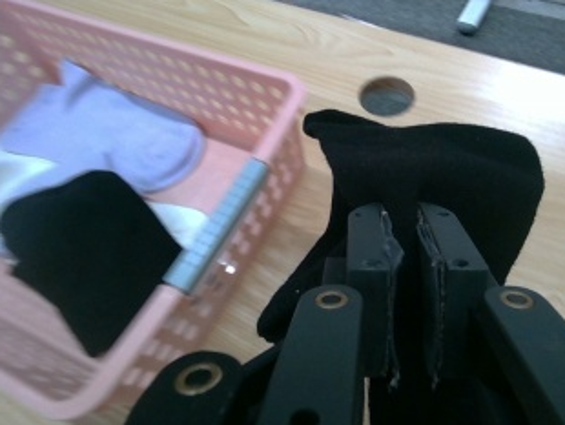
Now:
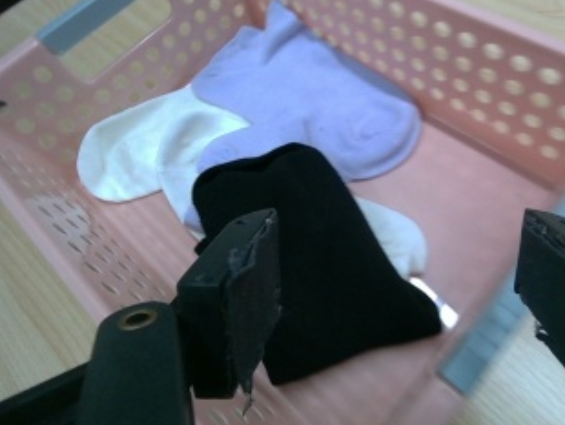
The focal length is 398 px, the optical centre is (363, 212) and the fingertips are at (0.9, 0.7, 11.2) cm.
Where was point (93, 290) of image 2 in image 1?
out of view
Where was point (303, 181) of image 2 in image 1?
[98, 196]
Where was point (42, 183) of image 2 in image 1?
out of view
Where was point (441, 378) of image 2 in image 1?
[166, 283]
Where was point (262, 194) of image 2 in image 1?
[61, 213]
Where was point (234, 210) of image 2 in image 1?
[39, 229]
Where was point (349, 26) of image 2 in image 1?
[128, 73]
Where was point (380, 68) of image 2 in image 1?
[164, 102]
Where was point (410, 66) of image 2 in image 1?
[182, 97]
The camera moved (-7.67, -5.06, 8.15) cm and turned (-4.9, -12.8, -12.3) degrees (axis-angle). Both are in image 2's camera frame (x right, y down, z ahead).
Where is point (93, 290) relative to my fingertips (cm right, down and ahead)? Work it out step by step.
In image 1: out of view, so can't triangulate
Depth by eye ≈ 15.4 cm
Right of the camera ≈ -10.6 cm
Down from the camera ≈ 3.1 cm
Offset = (right, down, depth) - fingertips = (-10.6, 3.1, 15.4) - (0.9, 0.7, 11.2) = (-11.5, 2.4, 4.2) cm
Between the fingers? no
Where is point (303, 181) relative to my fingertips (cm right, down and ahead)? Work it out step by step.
In image 1: (98, 196)
Lens distortion: small
Without the rotation = (98, 196) rotated by (4.9, 12.8, 12.3) degrees = (220, 124)
Disparity in x = 220 - 303 = -83 px
Pixels from centre = 220 - 363 = -143 px
Depth = (focal length * move right - pixels from centre * move ahead) / disparity = (398 * (-7.67) - (-143) * 8.15) / (-83) = (-3052.66 - (-1165.45)) / (-83) = -1887.21 / (-83) = 22.7 cm
Right of the camera = (x - centre x) * depth / focal length = (303 - 363) * 22.7 / 398 = -3.4 cm
Down from the camera = (y - centre y) * depth / focal length = (181 - 212) * 22.7 / 398 = -1.8 cm
Offset = (right, down, depth) - fingertips = (-3.4, -1.8, 22.7) - (0.9, 0.7, 11.2) = (-4.3, -2.5, 11.5) cm
Between the fingers? no
